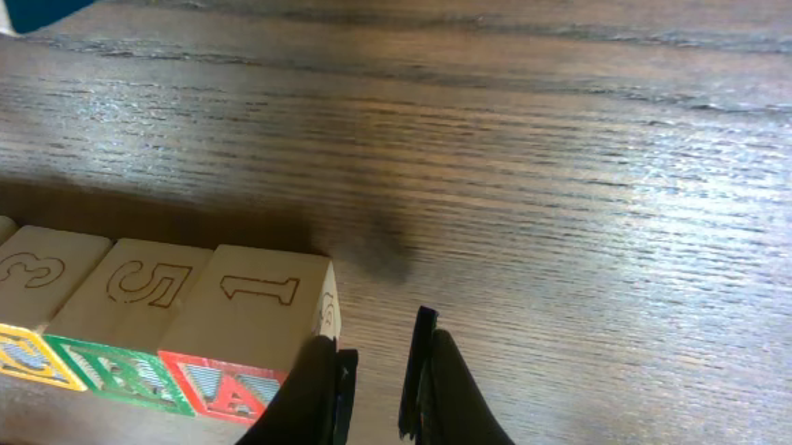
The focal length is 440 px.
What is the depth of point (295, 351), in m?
0.086
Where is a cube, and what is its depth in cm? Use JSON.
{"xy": [104, 333], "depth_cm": 9.5}
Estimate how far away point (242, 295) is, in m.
0.097
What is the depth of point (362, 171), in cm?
8.8
